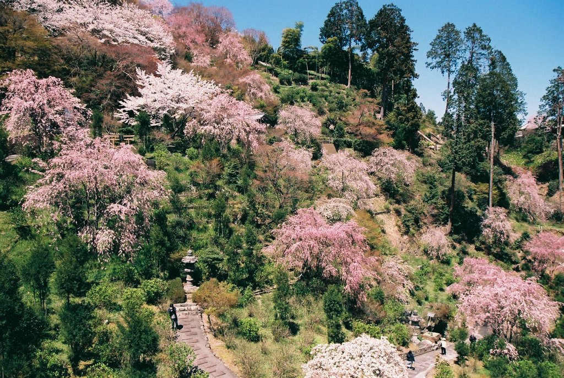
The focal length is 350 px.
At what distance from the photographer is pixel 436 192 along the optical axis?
1489 inches

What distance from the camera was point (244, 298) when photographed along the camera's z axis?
2014 centimetres

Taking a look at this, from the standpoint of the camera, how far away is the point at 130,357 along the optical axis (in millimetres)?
14195

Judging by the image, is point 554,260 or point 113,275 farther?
point 554,260

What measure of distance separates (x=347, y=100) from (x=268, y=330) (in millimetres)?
38113

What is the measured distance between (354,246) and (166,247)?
1219 cm

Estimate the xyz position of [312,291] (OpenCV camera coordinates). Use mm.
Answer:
(1941, 6488, 22375)

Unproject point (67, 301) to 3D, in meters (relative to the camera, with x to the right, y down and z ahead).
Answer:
(-9.74, 5.11, 16.00)

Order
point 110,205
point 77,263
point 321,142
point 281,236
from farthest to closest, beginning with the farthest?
point 321,142, point 281,236, point 110,205, point 77,263

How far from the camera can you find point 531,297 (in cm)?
2223

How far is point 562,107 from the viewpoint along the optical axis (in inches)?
1683

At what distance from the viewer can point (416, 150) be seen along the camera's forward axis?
4419 centimetres

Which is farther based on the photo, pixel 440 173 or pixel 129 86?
pixel 440 173

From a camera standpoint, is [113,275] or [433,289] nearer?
[113,275]

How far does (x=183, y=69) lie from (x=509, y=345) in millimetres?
37427

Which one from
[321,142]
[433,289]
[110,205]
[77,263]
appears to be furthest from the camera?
[321,142]

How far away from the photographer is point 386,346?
13594mm

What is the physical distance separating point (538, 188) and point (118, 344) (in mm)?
49565

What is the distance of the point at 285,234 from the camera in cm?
2366

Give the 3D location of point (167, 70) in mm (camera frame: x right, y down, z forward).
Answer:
(-11234, -11557, 34469)

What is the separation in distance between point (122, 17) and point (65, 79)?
1257 cm

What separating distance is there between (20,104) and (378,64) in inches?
1625

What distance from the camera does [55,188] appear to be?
1986 cm
